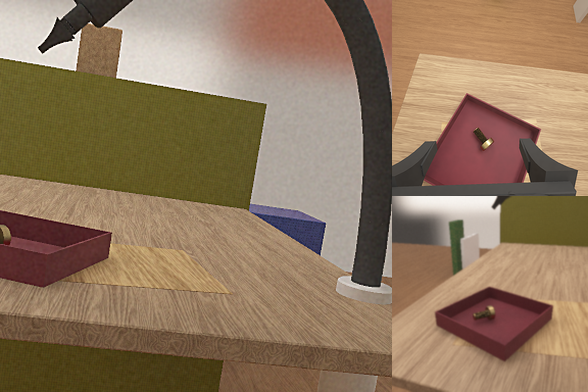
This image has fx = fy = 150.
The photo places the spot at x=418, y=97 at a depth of 42.8cm.
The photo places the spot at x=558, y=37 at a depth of 174.1cm.
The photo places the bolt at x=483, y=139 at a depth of 36.9cm.
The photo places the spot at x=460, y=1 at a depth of 183.5cm.
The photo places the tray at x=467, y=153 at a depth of 37.7cm.
